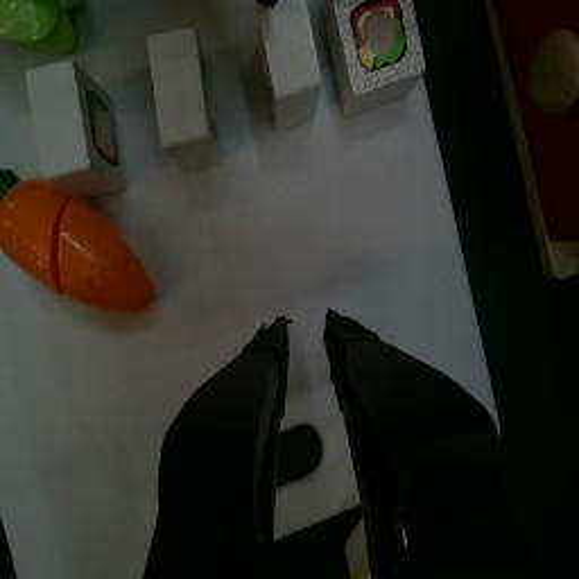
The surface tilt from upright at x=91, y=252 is 66 degrees.
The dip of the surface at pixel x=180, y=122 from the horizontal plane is 1 degree.
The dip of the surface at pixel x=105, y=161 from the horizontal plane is 88 degrees.
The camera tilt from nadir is 2 degrees.
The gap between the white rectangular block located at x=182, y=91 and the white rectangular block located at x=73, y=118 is 3.2 cm.
